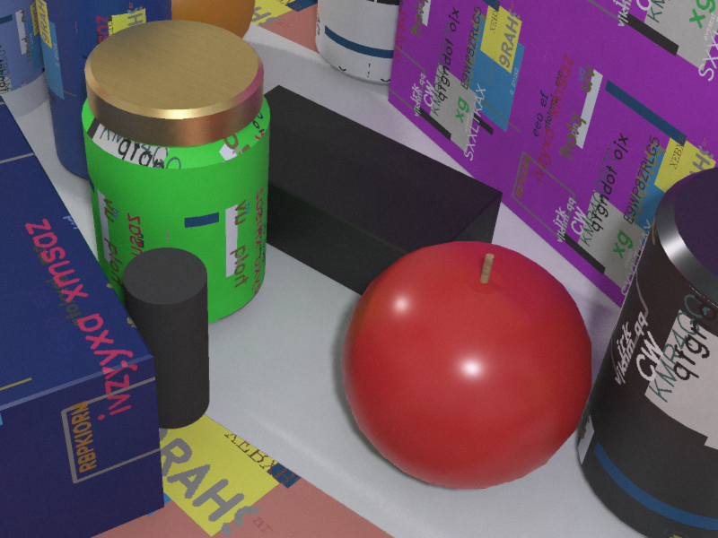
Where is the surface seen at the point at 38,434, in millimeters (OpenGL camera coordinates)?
(-88, -45, -291)

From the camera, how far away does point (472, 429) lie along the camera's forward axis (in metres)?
0.31

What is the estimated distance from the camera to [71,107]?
434 mm

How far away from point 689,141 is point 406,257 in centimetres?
11.1

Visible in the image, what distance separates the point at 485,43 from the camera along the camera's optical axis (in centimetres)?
44.7

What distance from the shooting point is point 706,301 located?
285 millimetres

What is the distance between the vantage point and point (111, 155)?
0.35 metres

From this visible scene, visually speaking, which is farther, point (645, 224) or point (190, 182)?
point (645, 224)

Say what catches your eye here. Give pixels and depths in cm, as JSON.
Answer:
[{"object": "box", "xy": [361, 195], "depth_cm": 41.9}]

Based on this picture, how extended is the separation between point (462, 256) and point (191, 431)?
0.12 meters

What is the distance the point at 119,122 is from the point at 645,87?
0.606 feet

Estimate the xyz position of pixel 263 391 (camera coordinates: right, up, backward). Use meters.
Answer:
(-0.035, -0.044, -0.385)

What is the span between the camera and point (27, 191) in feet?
1.12

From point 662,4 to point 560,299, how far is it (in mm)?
111

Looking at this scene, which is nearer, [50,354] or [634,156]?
[50,354]

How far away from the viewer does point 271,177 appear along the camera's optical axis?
42.2 cm

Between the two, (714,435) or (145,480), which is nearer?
(714,435)

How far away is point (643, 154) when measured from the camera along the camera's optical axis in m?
0.39
